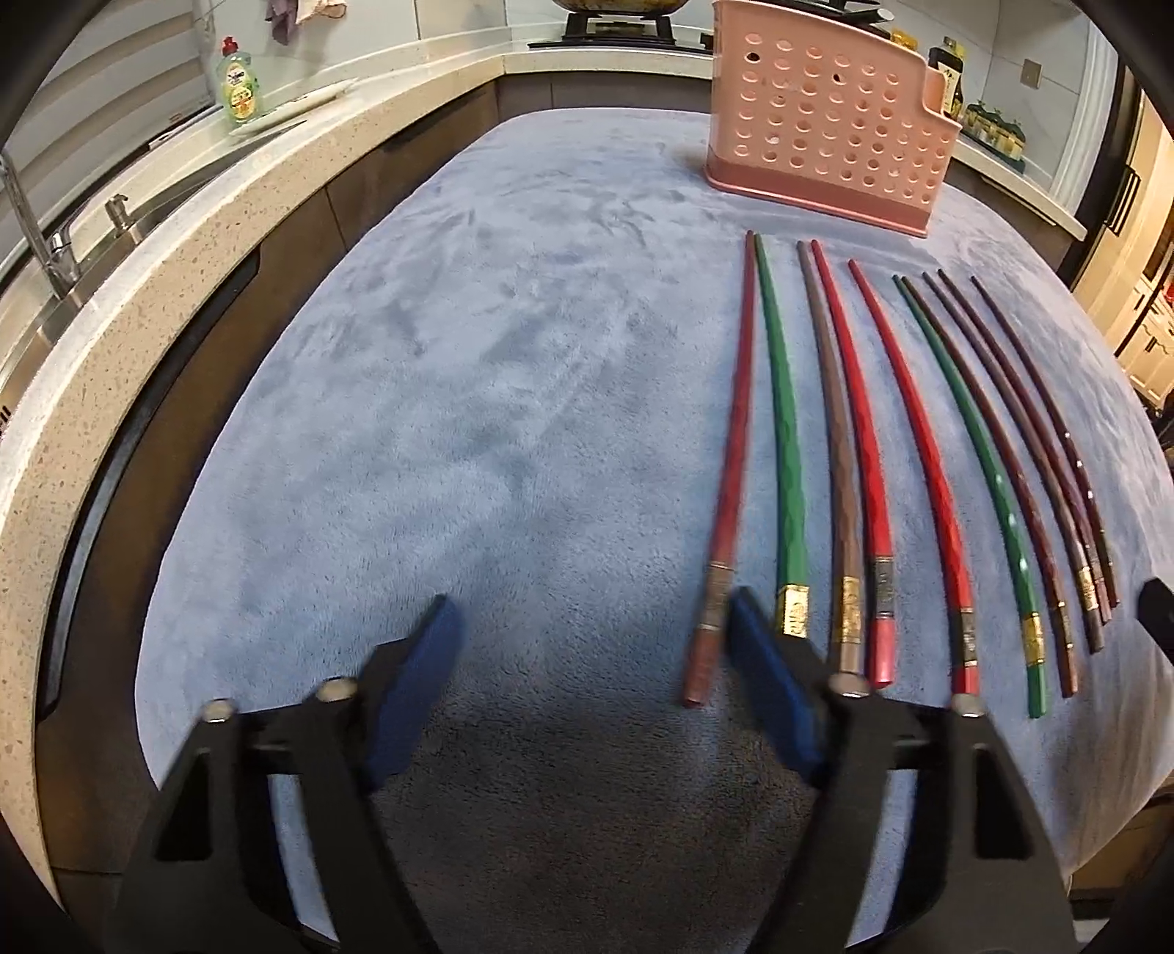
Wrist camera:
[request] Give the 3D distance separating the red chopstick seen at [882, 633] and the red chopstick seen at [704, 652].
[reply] 5.4 cm
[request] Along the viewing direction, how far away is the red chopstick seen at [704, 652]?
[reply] 10.9 cm
